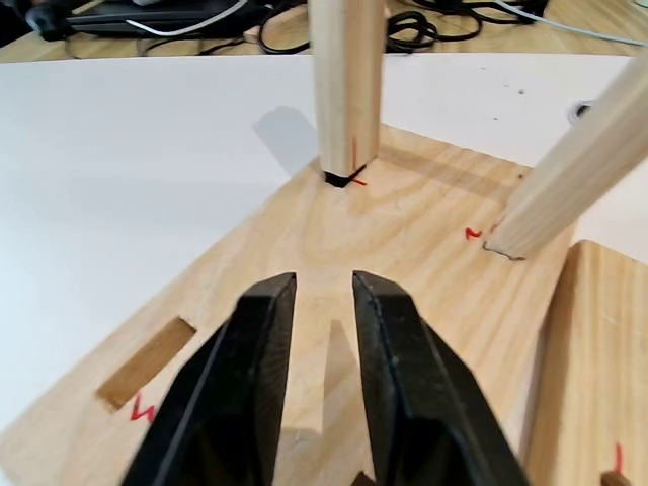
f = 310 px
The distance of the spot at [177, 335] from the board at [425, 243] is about 11 centimeters.
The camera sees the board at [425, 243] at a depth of 14 centimeters.
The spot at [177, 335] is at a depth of 12 centimeters.
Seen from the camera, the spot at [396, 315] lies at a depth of 7 centimeters.
